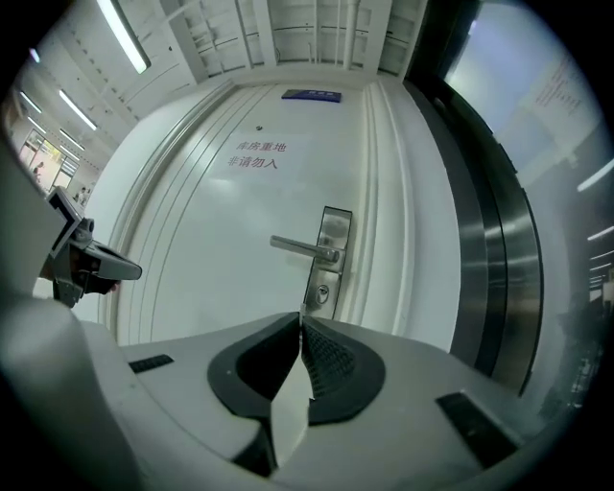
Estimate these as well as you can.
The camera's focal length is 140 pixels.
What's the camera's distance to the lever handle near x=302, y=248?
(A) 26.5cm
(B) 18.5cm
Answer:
(A)
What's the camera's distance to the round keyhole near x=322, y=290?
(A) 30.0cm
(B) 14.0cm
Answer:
(A)
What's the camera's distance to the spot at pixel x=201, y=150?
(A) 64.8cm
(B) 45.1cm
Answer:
(B)
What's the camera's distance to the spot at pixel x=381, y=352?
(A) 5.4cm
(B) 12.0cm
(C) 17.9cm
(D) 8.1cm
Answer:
(A)
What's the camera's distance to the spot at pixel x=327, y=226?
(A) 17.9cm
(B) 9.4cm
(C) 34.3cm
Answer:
(C)
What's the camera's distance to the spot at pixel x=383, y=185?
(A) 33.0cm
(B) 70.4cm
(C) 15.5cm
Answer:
(A)
